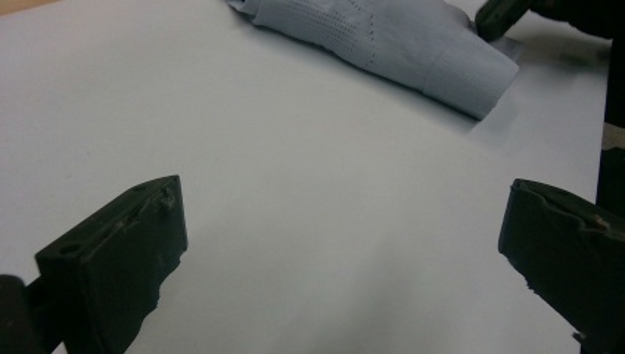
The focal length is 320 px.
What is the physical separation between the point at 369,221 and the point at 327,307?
0.183ft

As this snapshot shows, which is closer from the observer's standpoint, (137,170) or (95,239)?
(95,239)

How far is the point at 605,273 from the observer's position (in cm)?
6.1

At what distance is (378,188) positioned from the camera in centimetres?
20.3

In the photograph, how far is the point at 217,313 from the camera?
146 mm

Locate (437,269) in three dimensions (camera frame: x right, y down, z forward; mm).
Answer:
(66, 49, 169)

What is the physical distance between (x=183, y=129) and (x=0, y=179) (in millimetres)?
104

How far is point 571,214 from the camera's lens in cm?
6.8

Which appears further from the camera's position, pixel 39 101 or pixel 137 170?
pixel 39 101

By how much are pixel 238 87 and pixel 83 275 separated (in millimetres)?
224

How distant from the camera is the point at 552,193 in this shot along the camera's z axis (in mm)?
75

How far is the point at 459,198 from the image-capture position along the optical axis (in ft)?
0.668

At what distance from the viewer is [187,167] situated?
20.1 centimetres

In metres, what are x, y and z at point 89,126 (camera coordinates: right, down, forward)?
(-0.153, -0.035, 0.217)

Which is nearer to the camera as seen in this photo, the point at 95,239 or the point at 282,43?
the point at 95,239

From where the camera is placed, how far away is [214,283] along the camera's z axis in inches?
6.07

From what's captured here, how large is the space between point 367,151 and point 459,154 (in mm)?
68
